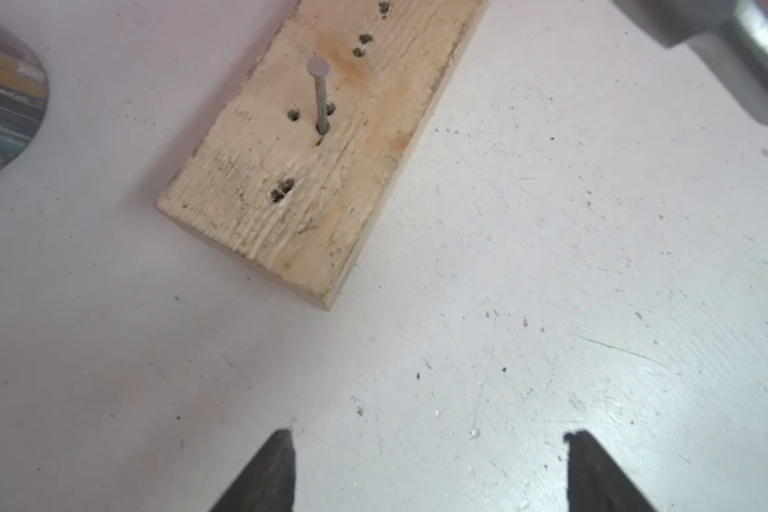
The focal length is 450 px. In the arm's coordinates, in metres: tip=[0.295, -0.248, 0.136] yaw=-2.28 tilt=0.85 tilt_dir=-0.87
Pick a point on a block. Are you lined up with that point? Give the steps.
Block: pixel (331, 167)
Where the gripper would land if it went straight down: (382, 417)
Error right in the picture ≈ -0.028 m
Error up in the picture ≈ 0.097 m
Picture right, in the arm's axes = (cos(yaw), sin(yaw)) = (cos(-2.28), sin(-2.28)) = (-0.651, -0.759)
Picture up, in the arm's axes = (-sin(yaw), cos(yaw)) = (0.759, -0.651)
Move = error right · picture right + error up · picture up = -0.028 · (-0.651, -0.759) + 0.097 · (0.759, -0.651) = (0.092, -0.042) m
New position = tip + move = (0.295, -0.248) + (0.092, -0.042) = (0.387, -0.290) m
Length of the move = √(0.092² + (-0.042)²) = 0.101 m
Lined up (within 0.02 m)? 0.101 ≥ 0.02, so no
